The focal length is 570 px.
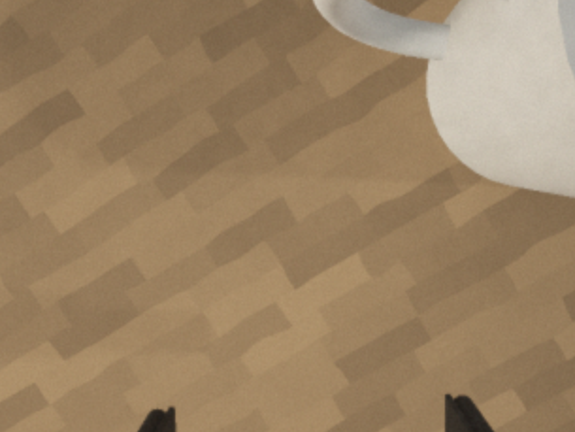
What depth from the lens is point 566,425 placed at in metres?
0.197

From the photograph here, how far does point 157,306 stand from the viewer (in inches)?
8.09

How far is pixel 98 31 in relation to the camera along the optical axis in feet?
0.646

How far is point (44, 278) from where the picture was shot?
208 millimetres

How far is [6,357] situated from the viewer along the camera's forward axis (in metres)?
0.213

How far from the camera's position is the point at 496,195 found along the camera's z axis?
191 millimetres

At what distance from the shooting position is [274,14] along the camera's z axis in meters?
0.191

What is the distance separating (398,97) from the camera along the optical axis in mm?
190
